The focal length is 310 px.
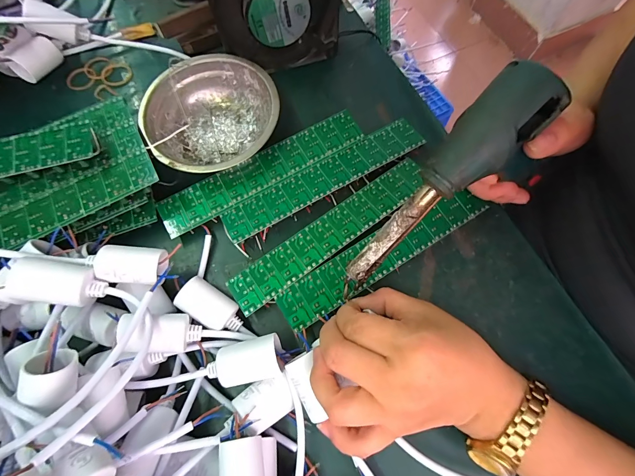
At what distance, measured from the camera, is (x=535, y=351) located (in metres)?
0.25

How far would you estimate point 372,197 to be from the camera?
0.28 meters

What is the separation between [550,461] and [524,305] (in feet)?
0.38

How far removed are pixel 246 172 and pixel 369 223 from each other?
125 mm

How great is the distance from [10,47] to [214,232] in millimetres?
281

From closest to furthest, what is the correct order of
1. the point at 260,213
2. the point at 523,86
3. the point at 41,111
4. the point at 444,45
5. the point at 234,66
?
1. the point at 523,86
2. the point at 260,213
3. the point at 234,66
4. the point at 41,111
5. the point at 444,45

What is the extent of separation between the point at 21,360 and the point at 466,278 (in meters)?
0.34

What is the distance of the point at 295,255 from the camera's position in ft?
0.87

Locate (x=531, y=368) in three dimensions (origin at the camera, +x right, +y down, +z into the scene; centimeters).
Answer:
(17.0, 10.3, 24.7)

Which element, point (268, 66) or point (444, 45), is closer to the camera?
point (268, 66)

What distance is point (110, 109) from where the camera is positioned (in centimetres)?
28.5

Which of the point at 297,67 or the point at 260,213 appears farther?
the point at 297,67

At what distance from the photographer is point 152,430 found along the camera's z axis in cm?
20.2

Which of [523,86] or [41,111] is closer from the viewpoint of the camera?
[523,86]

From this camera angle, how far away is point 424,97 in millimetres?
940

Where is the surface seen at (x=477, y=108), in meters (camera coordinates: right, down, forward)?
(0.099, -0.080, 0.194)

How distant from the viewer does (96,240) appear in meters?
0.27

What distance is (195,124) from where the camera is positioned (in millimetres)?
329

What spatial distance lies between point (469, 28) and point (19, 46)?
1.70 metres

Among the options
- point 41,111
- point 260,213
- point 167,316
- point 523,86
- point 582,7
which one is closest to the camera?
point 523,86

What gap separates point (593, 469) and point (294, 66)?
41.5cm

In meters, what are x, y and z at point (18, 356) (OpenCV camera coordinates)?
(-0.201, 0.080, 0.209)

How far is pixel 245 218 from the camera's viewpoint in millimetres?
279
